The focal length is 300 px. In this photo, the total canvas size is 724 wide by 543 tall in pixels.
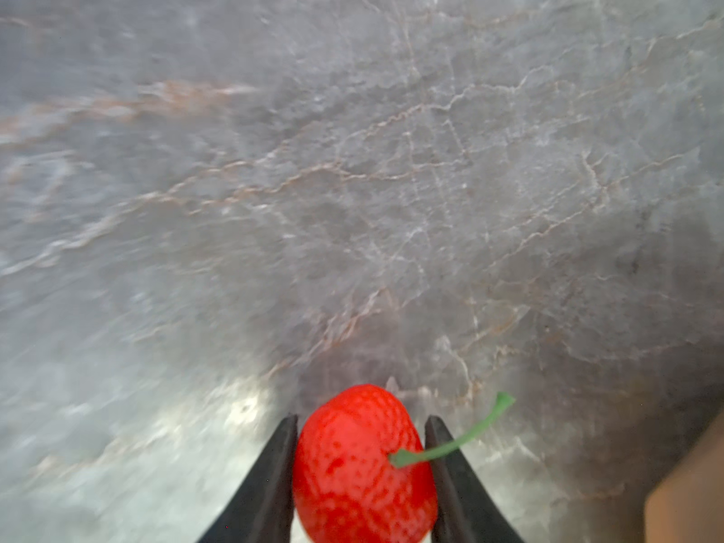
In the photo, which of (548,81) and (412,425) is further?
(548,81)

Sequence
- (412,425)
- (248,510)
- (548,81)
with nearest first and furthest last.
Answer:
(248,510) < (412,425) < (548,81)

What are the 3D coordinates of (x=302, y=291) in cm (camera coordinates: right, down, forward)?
(-2.2, 0.7, 11.1)

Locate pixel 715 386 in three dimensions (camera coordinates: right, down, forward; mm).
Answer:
(151, 46, 132)

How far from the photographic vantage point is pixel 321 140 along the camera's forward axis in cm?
10.7

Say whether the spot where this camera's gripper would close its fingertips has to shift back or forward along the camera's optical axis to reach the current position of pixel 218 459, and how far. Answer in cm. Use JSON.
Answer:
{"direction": "forward", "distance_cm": 1.9}

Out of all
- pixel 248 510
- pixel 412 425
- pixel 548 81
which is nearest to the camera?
pixel 248 510

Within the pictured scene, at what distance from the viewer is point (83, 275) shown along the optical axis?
104 millimetres

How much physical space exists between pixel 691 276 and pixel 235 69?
19.3 centimetres

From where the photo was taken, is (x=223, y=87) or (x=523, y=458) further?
(x=523, y=458)

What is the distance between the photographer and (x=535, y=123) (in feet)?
0.373

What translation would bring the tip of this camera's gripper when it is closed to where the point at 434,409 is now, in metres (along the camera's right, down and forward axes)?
(0.030, 0.003, 0.025)

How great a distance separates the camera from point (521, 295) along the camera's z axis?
12.0cm

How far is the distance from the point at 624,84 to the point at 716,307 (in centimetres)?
9.6

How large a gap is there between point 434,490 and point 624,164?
13.1cm

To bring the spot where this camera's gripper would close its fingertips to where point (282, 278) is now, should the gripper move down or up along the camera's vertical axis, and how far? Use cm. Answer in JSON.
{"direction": "up", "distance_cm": 4.5}

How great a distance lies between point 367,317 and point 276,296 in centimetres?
3.4

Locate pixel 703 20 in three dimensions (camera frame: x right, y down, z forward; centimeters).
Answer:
(13.3, -9.2, 11.6)

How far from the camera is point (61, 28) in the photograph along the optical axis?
0.096 metres

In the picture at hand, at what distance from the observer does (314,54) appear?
0.341 ft

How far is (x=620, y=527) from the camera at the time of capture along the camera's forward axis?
0.440 feet

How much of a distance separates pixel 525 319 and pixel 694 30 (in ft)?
0.407

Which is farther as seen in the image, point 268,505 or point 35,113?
point 35,113

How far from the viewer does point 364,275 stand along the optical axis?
0.371ft

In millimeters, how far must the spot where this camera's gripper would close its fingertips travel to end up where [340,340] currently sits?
31

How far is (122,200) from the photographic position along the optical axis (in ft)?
0.337

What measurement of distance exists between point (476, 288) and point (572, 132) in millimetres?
67
